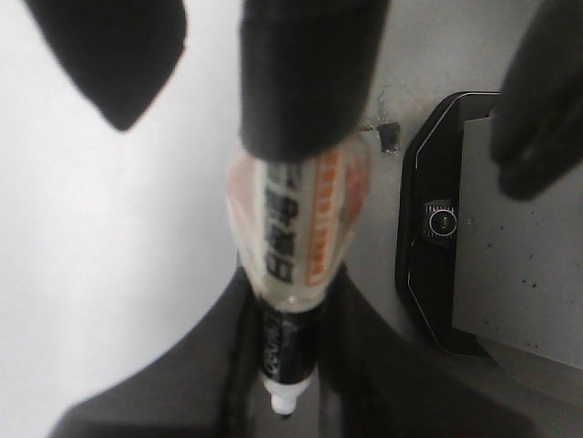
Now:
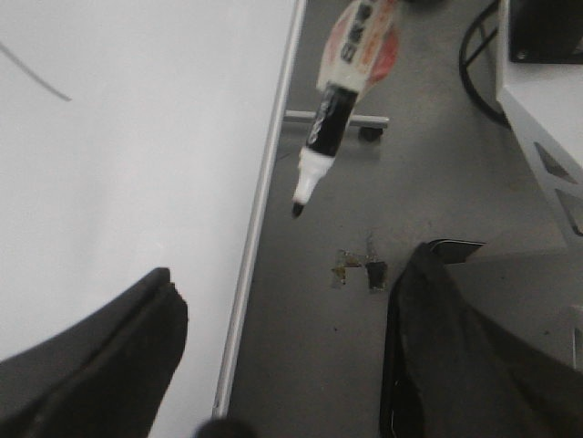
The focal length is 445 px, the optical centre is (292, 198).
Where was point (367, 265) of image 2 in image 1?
[379, 127]
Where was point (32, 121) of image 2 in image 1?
out of view
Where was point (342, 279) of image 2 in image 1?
hidden
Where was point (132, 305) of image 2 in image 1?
on the gripper
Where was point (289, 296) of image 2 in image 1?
hidden
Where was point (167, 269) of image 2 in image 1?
on the gripper
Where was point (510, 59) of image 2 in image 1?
out of view
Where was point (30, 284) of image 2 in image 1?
out of view
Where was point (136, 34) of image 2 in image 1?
out of view
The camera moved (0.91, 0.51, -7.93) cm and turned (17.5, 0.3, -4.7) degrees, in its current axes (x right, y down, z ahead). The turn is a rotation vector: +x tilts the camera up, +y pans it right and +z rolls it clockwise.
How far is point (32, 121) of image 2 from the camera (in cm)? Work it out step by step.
Match in image 1: out of view, so can't triangulate
Estimated depth ~ 31.6 cm
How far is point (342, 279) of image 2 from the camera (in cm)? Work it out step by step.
Match in image 1: hidden, so can't triangulate
Estimated depth ~ 111.8 cm
